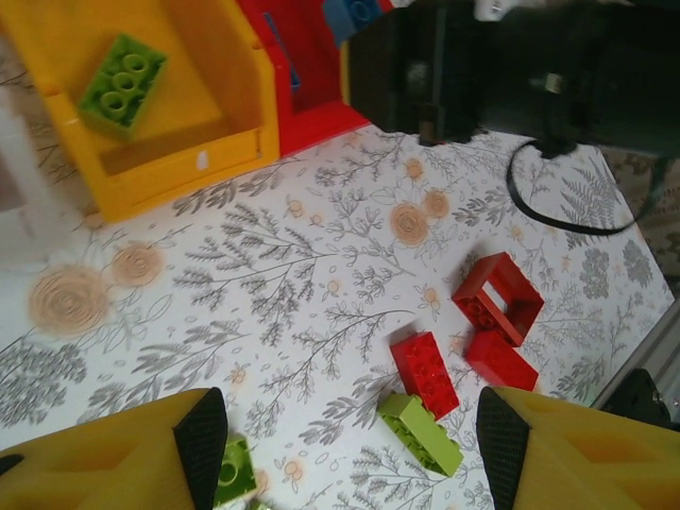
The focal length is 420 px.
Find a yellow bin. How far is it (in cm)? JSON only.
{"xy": [159, 170], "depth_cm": 24.1}
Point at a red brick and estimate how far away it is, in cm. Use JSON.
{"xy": [425, 372], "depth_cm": 32.1}
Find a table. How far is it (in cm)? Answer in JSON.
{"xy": [266, 276], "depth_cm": 30.1}
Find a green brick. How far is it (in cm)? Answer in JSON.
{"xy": [420, 434], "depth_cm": 29.4}
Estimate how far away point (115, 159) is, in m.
0.268
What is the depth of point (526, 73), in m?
0.174
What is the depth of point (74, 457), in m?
0.066
